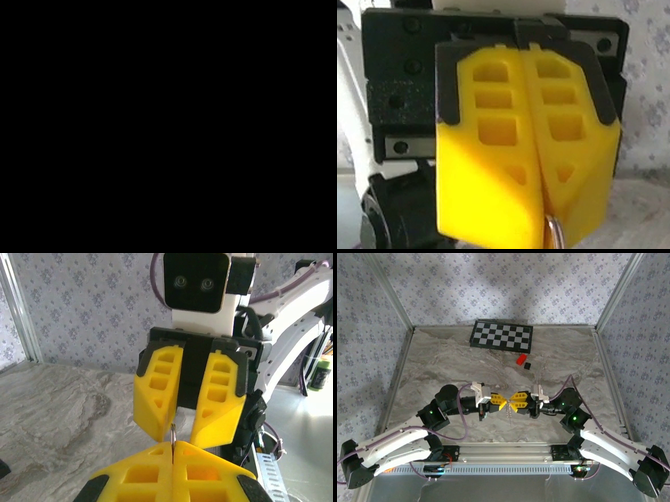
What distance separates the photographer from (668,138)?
2.511ft

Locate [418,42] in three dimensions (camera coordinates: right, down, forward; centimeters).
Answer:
(-2.9, -2.9, 15.8)

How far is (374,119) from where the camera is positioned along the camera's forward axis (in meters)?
0.17

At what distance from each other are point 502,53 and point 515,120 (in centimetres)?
3.0

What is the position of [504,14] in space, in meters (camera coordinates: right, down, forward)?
(0.000, -0.041, 0.163)

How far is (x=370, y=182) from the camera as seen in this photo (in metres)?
0.43

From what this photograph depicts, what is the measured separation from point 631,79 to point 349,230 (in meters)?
0.48

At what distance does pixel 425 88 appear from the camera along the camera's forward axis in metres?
0.17

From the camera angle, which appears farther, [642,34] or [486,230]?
[642,34]

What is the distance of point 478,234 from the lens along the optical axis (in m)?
0.12

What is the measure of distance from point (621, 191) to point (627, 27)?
21.72 inches

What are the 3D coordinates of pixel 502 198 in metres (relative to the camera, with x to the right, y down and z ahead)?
(0.000, 0.017, 0.106)

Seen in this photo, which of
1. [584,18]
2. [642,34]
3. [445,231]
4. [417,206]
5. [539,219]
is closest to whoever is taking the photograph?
[539,219]

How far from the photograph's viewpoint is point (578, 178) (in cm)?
10.8

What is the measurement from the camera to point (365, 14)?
5.91 inches

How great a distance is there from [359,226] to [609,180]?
1.850 ft

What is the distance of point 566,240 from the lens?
10.8 cm

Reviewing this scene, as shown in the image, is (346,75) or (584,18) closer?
(584,18)

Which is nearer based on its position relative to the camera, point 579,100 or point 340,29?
point 579,100

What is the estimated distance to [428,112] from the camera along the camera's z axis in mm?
173

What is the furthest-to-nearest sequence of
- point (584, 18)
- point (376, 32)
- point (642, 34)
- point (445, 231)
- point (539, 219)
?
point (642, 34) > point (584, 18) > point (376, 32) > point (445, 231) > point (539, 219)

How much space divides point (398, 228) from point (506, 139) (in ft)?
1.06

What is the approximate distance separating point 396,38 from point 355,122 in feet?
1.01
